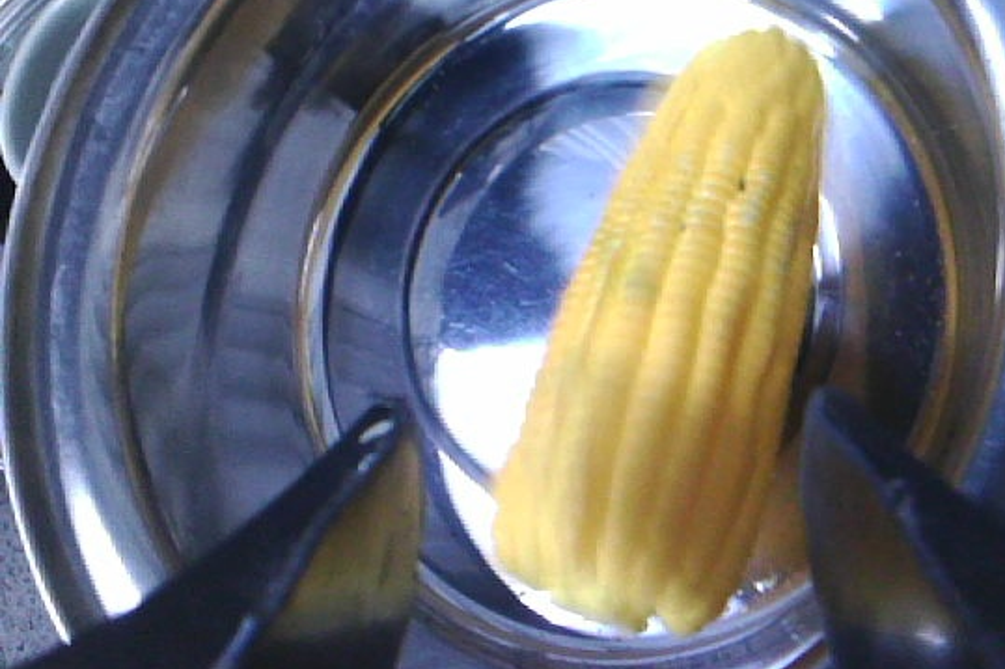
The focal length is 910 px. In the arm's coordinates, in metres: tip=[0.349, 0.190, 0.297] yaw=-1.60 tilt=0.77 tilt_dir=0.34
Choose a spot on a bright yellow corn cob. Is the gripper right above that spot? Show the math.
Bright yellow corn cob: at (636, 476)
Going straight down, the gripper lands at: (723, 483)
Offset right in the image ≈ -0.015 m
Offset up in the image ≈ 0.003 m
Image right, in the arm's axes = (cos(yaw), sin(yaw)) = (cos(-1.60), sin(-1.60)) = (-0.029, -1.000)
Image up, in the arm's axes = (-sin(yaw), cos(yaw)) = (1.000, -0.029)
Move = offset right * image right + offset up * image up = -0.015 * (-0.029, -1.000) + 0.003 * (1.000, -0.029) = (0.003, 0.015) m
Target = tip + move = (0.349, 0.190) + (0.003, 0.015) = (0.352, 0.205) m
Length of the move = sqrt(0.003^2 + 0.015^2) = 0.015 m
Lined up (within 0.02 m)? 0.015 < 0.02, so yes
